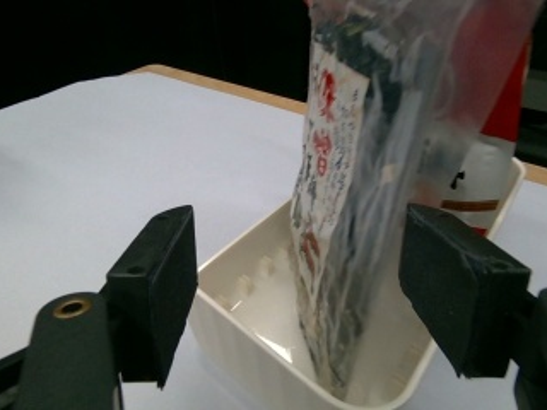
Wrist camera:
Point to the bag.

x=359, y=171

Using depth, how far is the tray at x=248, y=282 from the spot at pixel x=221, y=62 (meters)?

1.616 m

